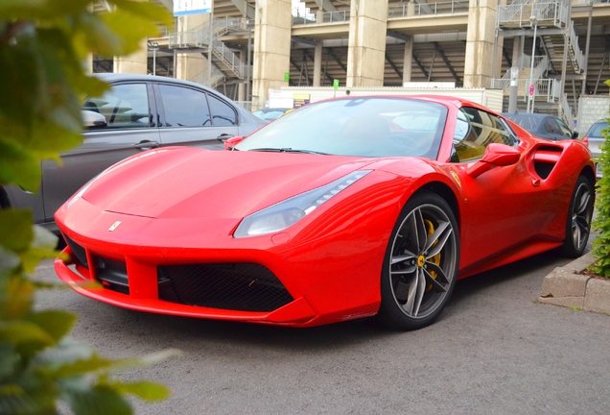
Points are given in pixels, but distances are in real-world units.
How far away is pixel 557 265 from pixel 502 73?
129ft

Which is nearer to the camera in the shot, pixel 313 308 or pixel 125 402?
pixel 125 402

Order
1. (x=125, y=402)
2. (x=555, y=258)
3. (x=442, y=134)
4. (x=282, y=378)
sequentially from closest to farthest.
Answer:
(x=125, y=402)
(x=282, y=378)
(x=442, y=134)
(x=555, y=258)

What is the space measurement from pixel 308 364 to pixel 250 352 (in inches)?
10.5

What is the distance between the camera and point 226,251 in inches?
106

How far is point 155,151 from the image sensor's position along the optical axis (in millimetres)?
3971

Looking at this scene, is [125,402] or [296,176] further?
[296,176]

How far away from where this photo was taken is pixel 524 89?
30375mm

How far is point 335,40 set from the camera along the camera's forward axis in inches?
1719

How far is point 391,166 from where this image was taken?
128 inches

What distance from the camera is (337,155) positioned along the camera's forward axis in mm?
3654

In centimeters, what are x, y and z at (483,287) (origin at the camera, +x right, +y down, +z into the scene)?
(112, 50, 427)

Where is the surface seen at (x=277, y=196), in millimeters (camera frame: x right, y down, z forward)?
(-118, -47, 2930)

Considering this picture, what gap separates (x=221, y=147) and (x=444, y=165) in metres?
2.93

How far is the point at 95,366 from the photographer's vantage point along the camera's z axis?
21.2 inches

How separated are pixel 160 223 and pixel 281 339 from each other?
0.75 meters

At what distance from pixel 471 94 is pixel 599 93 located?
14.6 metres

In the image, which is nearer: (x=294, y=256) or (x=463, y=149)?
(x=294, y=256)

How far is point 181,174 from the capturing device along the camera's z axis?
11.2 feet

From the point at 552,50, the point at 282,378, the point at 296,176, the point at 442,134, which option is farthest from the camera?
the point at 552,50

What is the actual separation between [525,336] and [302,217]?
132 centimetres

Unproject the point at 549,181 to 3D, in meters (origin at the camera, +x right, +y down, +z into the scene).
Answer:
(1.66, -0.18, 4.63)

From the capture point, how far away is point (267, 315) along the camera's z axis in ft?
8.98
